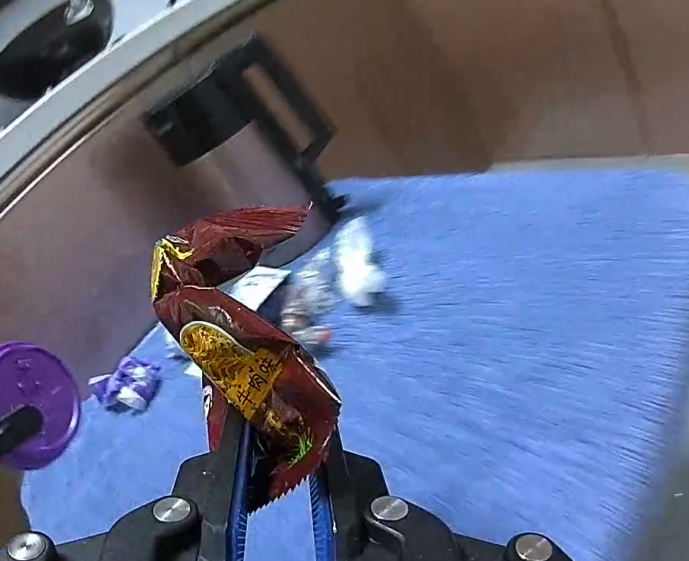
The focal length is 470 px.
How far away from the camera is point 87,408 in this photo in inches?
21.59

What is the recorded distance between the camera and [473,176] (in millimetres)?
484

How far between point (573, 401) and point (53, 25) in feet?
3.017

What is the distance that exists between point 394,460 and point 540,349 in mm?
116

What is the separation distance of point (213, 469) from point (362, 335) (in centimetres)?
30.8

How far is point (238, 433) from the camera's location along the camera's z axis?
0.096 meters

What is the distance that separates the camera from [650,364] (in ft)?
0.755

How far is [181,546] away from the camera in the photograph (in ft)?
0.222

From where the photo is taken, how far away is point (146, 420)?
45.9cm

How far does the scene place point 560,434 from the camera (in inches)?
9.21

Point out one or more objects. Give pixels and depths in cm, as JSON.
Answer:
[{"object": "dark red snack wrapper", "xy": [246, 344], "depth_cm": 10.3}]

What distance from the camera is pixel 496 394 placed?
279 mm

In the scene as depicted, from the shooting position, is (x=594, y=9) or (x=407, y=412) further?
(x=594, y=9)

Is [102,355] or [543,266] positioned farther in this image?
[102,355]

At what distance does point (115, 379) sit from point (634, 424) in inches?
19.65

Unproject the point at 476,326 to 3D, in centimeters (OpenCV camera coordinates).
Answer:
(9.6, 3.2, 33.2)

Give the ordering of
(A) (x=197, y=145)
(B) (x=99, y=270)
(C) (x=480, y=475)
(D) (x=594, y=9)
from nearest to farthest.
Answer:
(C) (x=480, y=475) < (A) (x=197, y=145) < (B) (x=99, y=270) < (D) (x=594, y=9)

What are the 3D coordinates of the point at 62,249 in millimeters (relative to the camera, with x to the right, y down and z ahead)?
(-372, -45, 549)
